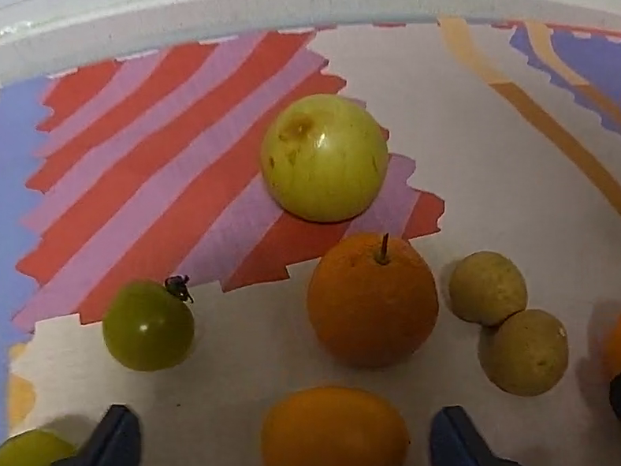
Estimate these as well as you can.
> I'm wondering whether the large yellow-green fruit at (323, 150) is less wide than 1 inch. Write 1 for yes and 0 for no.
0
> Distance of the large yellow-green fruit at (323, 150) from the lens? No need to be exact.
About 6 inches.
